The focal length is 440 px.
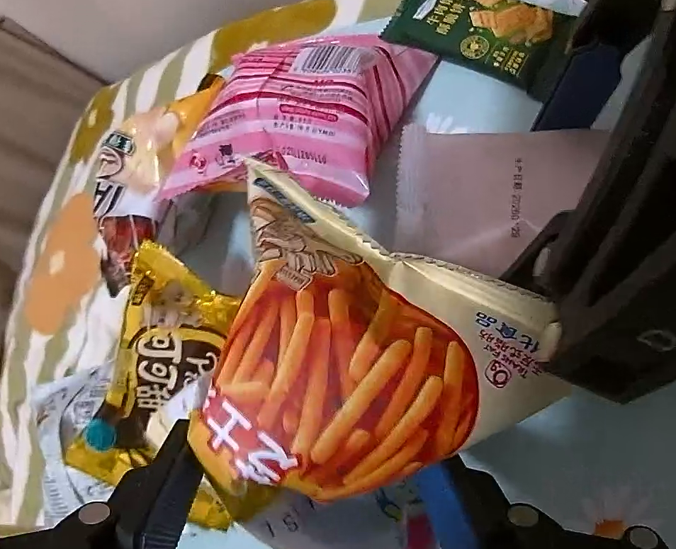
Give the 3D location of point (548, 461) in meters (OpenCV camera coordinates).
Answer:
(0.070, 0.059, 0.121)

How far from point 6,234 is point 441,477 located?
130.5 cm

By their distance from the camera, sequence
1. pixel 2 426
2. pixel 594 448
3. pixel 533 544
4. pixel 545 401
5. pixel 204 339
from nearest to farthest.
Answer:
1. pixel 533 544
2. pixel 545 401
3. pixel 594 448
4. pixel 204 339
5. pixel 2 426

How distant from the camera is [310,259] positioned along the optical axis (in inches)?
3.99

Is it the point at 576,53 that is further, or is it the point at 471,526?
the point at 576,53

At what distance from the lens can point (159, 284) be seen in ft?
0.563

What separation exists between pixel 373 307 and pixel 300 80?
0.108 metres

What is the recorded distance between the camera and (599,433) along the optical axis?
115 millimetres

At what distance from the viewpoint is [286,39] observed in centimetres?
54.6

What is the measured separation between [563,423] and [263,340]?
101 millimetres

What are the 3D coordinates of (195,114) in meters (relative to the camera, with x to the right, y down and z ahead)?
(-0.065, -0.076, 0.187)

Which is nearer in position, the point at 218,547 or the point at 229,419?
the point at 229,419

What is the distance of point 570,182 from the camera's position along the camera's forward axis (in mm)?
121

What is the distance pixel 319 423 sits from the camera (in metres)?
0.081

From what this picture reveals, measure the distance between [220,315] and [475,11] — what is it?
180 millimetres

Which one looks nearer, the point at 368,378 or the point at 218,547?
the point at 368,378

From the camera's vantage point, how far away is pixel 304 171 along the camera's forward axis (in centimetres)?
14.9

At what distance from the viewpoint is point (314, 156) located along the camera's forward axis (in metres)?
0.146

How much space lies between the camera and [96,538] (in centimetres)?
5.8

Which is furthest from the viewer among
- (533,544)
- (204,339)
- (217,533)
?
(217,533)

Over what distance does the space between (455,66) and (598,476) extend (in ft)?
0.588

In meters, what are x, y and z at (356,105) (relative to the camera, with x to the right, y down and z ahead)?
(0.007, -0.061, 0.148)

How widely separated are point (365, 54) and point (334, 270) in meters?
0.109
